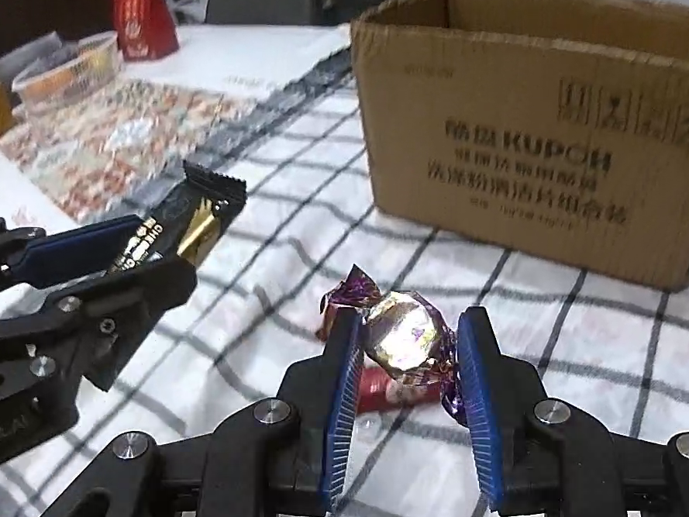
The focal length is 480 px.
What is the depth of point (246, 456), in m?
0.07
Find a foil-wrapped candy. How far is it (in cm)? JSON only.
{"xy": [409, 338], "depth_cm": 12.0}
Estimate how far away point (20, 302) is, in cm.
30.8
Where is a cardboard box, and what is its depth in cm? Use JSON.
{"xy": [559, 125], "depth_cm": 25.0}
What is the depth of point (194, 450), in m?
0.07
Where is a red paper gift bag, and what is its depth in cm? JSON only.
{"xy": [142, 16], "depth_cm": 82.0}
